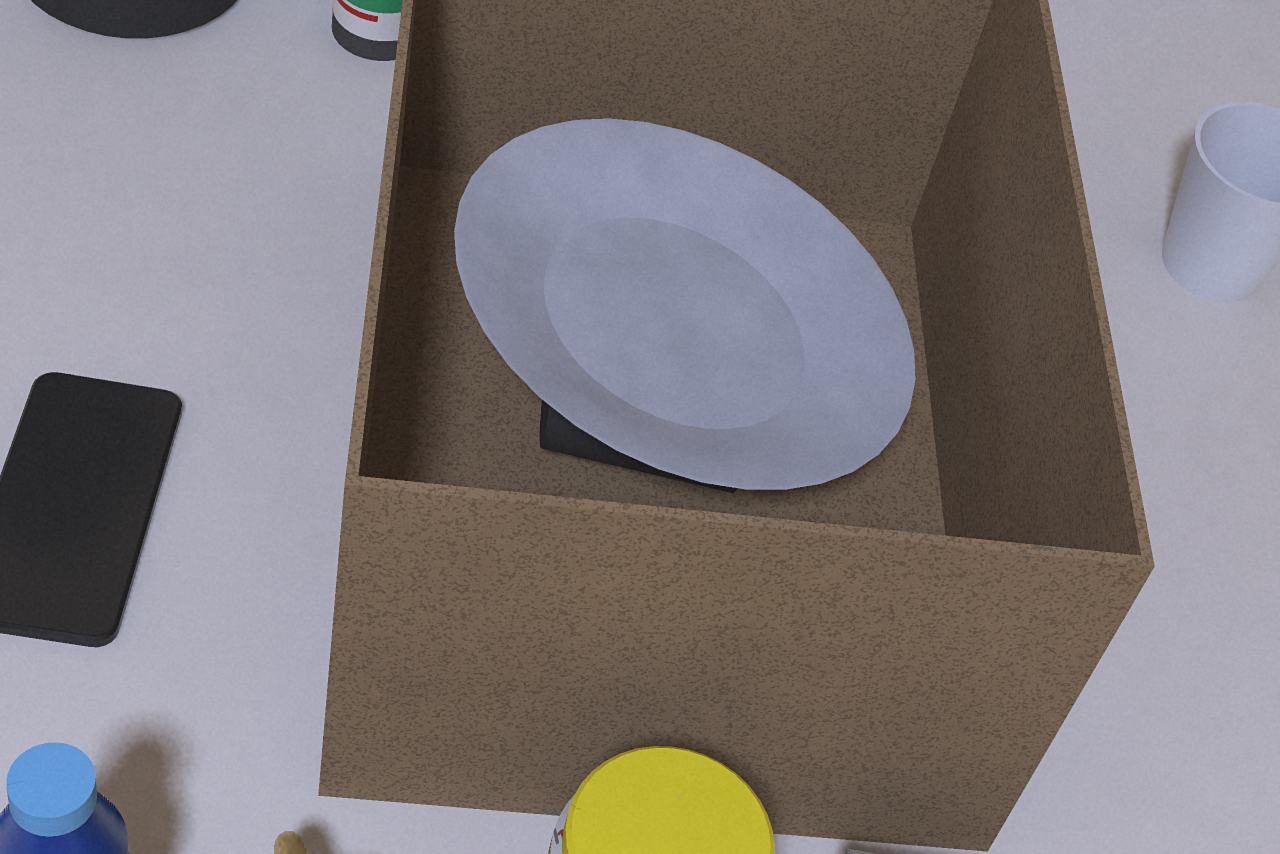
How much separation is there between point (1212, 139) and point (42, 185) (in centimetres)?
64.5

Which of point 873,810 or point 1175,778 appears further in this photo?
point 1175,778

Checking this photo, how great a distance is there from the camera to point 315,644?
0.966 meters

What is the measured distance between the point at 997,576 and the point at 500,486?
12.59 inches

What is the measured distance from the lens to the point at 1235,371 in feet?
3.854

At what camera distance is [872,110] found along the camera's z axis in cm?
113.7

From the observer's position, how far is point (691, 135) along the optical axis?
1062 millimetres

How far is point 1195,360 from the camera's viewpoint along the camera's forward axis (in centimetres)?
117.5

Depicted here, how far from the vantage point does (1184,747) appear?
39.61 inches

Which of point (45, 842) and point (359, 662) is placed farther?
point (359, 662)

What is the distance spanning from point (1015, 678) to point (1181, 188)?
0.441m

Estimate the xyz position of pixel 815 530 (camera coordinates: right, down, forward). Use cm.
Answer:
(6.4, 3.8, 77.1)

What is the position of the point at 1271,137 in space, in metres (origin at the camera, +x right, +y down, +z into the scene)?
(0.357, -0.164, 1.196)

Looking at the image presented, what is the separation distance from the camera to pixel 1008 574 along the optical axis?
79.0cm

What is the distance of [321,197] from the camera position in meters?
1.148

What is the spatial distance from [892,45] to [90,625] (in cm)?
50.0

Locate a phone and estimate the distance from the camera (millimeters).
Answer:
[80, 504], 984 millimeters

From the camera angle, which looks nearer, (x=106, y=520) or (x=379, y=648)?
(x=379, y=648)
